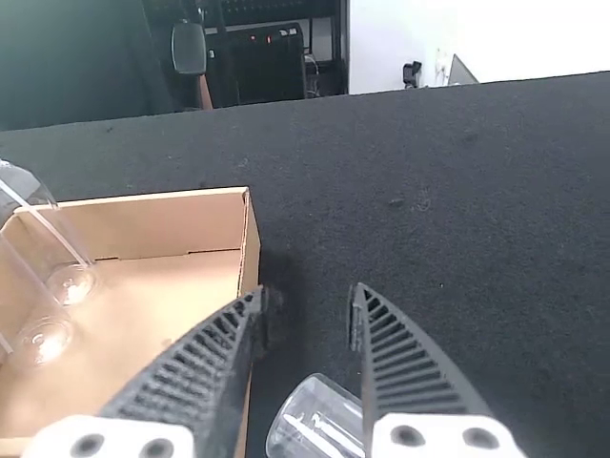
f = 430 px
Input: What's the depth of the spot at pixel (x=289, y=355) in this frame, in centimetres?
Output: 23.8 cm
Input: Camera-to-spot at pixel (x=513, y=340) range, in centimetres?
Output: 23.1 cm
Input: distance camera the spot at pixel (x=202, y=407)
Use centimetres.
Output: 8.6 cm
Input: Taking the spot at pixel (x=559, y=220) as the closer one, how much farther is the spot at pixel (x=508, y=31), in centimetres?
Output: 65.6 cm
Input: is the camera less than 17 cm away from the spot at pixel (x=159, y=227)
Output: nope
